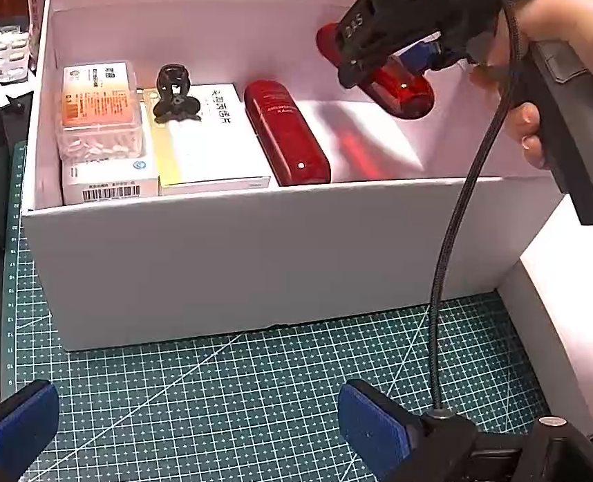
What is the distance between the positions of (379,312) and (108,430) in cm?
17.5

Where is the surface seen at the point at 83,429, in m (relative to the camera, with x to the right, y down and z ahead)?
(-0.104, 0.095, 0.230)

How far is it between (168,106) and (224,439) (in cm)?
22.9

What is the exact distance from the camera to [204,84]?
0.39m

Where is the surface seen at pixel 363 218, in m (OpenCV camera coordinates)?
(0.031, -0.010, 0.235)

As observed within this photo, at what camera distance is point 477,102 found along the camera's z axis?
0.34 metres

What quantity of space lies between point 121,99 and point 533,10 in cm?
25.3

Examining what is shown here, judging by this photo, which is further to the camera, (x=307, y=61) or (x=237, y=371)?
(x=307, y=61)

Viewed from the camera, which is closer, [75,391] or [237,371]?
[75,391]

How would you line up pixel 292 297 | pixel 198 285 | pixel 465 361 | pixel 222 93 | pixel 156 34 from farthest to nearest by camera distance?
pixel 222 93 → pixel 156 34 → pixel 465 361 → pixel 292 297 → pixel 198 285

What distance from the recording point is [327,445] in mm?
256

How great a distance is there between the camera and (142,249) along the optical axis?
0.21 m

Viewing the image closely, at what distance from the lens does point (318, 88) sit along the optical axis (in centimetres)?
43.3

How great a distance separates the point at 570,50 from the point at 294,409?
22.2cm

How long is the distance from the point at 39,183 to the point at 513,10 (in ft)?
0.68

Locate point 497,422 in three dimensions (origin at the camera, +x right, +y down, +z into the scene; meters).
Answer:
(0.128, 0.107, 0.286)

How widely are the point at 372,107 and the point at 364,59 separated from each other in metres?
0.17

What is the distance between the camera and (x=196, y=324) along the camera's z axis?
0.27 metres

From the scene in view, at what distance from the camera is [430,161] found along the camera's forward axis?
40.6 centimetres

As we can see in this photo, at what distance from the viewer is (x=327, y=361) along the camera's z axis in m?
0.29

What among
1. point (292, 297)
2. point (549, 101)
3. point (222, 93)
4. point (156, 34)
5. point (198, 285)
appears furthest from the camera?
point (222, 93)

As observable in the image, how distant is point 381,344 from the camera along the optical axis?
0.996 ft

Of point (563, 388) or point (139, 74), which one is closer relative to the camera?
point (563, 388)
